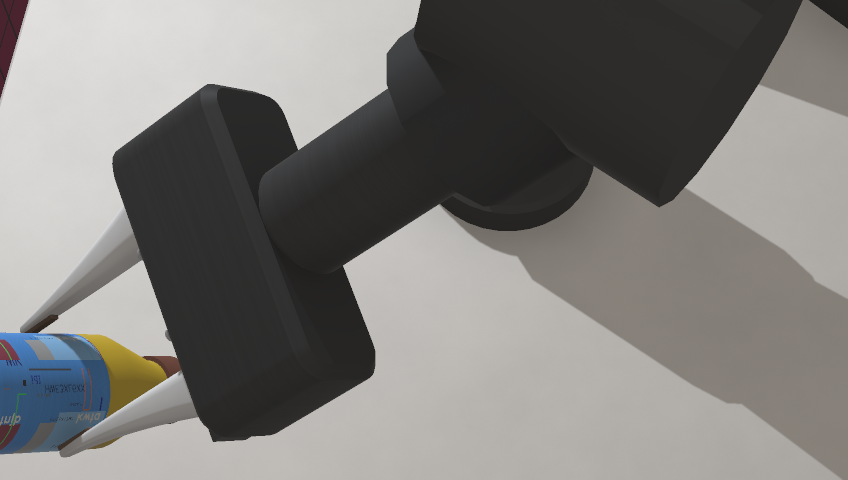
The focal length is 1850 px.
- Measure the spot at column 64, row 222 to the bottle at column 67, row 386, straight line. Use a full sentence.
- A straight line from the spot at column 64, row 222 to the bottle at column 67, row 386 would be 47.5 cm long.
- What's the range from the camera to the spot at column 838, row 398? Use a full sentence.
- The range from the camera to the spot at column 838, row 398 is 114.8 cm.
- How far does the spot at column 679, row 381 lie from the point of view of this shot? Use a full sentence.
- The spot at column 679, row 381 appears at a camera distance of 115.2 cm.
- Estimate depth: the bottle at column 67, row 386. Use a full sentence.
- The bottle at column 67, row 386 appears at a camera distance of 73.1 cm.
